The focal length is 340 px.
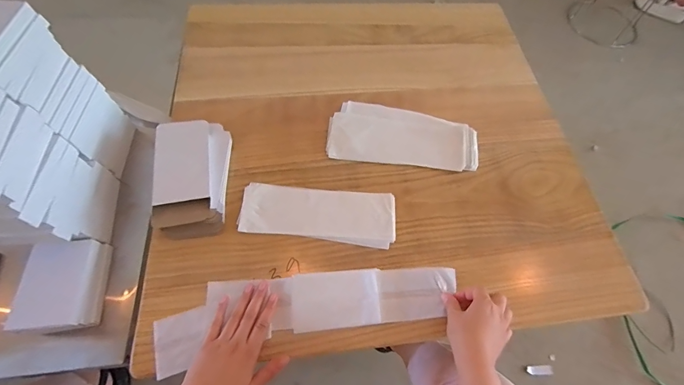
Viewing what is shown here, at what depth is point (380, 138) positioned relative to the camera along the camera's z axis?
65.1 cm

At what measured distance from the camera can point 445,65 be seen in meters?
0.74

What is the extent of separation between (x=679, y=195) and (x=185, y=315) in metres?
1.80

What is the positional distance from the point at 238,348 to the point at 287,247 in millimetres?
159

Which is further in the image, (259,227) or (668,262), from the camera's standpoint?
(668,262)

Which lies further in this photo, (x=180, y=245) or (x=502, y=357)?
(x=502, y=357)

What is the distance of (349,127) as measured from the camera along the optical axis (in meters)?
0.65

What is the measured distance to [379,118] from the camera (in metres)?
0.67

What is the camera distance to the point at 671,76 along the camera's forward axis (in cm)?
156.0

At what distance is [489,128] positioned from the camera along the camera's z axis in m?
0.67

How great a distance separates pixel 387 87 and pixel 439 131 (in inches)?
6.23

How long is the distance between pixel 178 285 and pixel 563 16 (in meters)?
2.09

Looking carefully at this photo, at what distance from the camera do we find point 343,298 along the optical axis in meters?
0.52

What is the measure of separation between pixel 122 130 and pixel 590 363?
1.35 m

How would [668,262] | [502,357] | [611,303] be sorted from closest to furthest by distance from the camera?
[611,303]
[502,357]
[668,262]

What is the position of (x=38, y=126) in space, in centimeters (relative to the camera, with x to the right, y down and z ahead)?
(-40.5, -8.9, 47.5)

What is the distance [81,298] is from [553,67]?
1851 mm

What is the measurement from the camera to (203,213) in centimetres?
55.5

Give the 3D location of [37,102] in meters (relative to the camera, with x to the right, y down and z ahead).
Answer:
(-0.420, -0.125, 0.490)

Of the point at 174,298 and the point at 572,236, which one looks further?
the point at 572,236

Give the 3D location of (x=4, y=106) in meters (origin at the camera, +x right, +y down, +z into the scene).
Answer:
(-0.409, -0.105, 0.433)

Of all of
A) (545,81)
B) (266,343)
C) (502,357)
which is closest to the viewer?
(266,343)

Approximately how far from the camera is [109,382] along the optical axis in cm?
89.9
